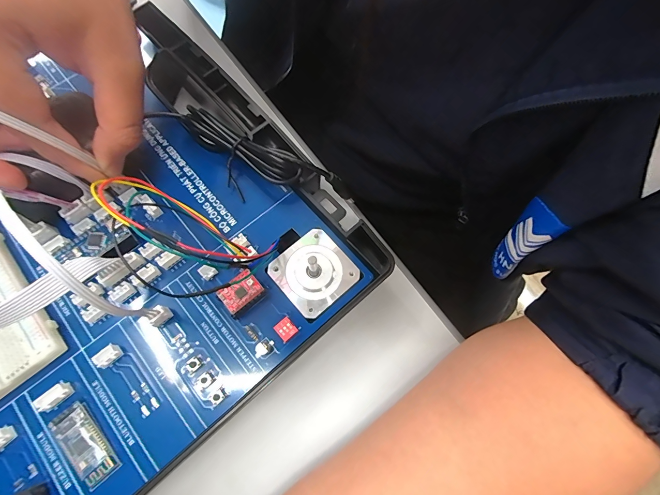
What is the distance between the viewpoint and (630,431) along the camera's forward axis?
0.14 meters

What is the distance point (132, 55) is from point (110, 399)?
0.560 ft

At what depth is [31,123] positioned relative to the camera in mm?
146

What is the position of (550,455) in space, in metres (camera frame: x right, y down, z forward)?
(0.090, 0.085, 0.134)

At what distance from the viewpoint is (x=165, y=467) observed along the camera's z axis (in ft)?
0.53

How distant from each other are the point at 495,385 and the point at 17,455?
22.9 centimetres

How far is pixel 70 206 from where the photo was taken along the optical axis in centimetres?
19.0

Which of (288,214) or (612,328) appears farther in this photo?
(288,214)

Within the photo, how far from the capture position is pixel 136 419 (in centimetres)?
16.5

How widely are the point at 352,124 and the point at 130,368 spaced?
258 millimetres

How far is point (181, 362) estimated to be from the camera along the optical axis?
174 mm

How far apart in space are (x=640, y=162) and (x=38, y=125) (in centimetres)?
25.8

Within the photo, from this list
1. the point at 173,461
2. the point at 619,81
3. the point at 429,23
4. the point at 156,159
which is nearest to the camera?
the point at 619,81

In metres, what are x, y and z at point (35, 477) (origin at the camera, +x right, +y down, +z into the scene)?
(-0.138, 0.108, 0.156)

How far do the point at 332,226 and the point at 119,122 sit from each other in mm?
124

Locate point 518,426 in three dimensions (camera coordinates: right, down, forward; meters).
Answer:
(0.081, 0.077, 0.140)

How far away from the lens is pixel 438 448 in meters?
0.14

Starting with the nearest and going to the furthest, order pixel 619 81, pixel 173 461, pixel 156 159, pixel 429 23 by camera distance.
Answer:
1. pixel 619 81
2. pixel 173 461
3. pixel 429 23
4. pixel 156 159

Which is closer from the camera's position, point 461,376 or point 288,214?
point 461,376

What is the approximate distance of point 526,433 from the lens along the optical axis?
5.47 inches

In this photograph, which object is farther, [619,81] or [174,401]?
[174,401]

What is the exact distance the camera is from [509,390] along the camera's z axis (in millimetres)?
150

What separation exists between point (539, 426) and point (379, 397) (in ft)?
0.29
